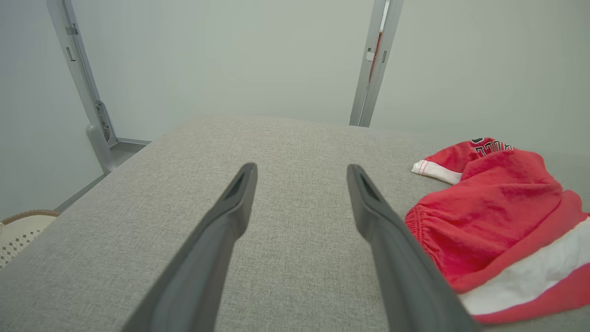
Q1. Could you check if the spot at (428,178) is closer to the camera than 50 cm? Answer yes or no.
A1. Yes

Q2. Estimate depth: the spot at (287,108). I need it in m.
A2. 0.812 m

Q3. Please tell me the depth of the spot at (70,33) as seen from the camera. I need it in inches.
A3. 28.2 in

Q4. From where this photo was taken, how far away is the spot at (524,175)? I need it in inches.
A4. 9.6 in

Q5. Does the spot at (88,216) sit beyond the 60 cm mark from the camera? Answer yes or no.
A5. No

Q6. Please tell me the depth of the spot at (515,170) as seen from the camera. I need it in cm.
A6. 25.5 cm

